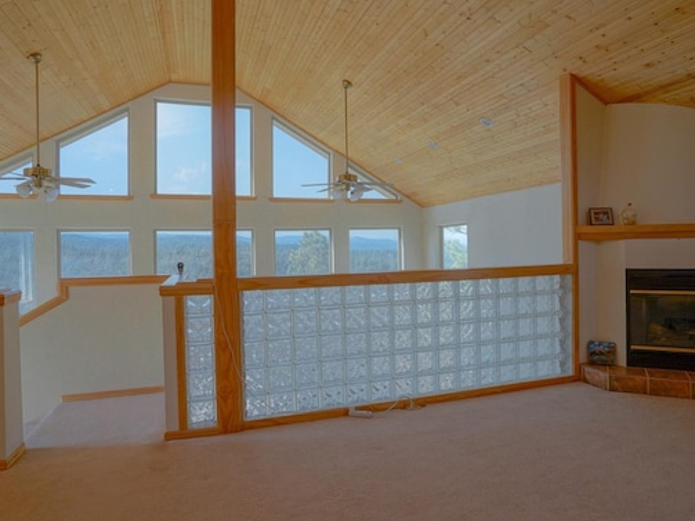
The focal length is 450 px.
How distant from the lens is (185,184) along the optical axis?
7372 mm

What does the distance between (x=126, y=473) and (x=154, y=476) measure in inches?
6.6

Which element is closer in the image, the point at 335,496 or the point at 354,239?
the point at 335,496

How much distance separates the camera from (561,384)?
367 cm

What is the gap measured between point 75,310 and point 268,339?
255 cm

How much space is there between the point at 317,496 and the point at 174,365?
1.26 meters

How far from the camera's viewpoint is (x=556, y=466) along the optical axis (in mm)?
2259

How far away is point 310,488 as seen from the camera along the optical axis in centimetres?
213

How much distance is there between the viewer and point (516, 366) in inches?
143

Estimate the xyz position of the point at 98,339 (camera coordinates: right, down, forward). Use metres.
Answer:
(-2.43, 0.77, 4.45)

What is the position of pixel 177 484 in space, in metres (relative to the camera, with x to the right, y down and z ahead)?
(-0.83, 1.10, 2.22)

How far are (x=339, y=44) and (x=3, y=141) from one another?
15.2ft

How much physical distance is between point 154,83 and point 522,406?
6760 millimetres

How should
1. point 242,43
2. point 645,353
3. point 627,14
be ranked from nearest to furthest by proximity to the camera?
1. point 627,14
2. point 645,353
3. point 242,43

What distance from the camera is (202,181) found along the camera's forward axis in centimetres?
744

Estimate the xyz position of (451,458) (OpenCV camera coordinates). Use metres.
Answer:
(0.56, 1.07, 2.40)

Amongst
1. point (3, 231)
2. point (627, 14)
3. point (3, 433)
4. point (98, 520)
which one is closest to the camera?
point (98, 520)

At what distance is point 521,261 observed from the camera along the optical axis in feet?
20.1

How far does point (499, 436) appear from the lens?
8.77 ft

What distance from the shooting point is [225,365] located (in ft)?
9.36

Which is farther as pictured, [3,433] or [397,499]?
[3,433]

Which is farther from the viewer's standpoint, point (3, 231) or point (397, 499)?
point (3, 231)
